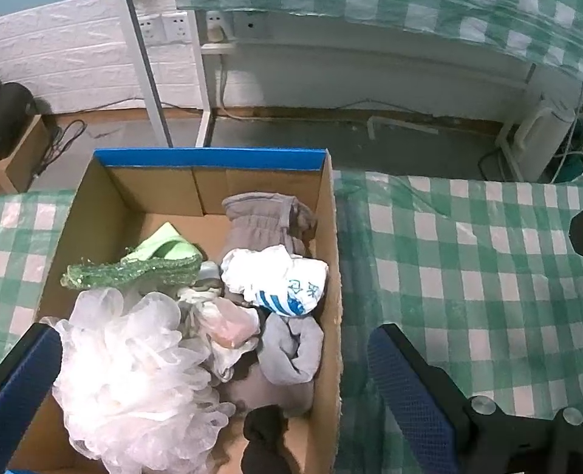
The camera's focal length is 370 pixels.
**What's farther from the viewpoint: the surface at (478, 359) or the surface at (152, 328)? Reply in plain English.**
The surface at (478, 359) is deeper.

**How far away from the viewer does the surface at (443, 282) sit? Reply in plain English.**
Roughly 38.9 centimetres.

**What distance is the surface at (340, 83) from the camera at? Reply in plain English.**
The surface at (340, 83) sits about 91.4 centimetres away.

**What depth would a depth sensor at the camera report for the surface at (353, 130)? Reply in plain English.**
The depth is 99.9 centimetres.

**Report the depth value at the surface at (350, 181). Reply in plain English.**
Around 42.5 centimetres.

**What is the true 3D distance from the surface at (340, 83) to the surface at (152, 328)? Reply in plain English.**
That's roughly 85.3 centimetres.

